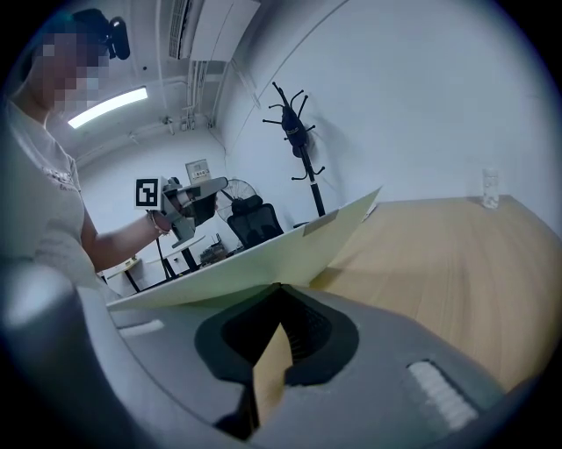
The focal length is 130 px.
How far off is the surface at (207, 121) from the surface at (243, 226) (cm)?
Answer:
approx. 272.5 centimetres
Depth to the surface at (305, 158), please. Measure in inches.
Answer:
approx. 33.3 inches
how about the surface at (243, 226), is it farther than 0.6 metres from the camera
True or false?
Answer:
true
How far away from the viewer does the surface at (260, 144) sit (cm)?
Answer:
approx. 151.9 centimetres
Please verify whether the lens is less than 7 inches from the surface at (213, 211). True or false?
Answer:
false
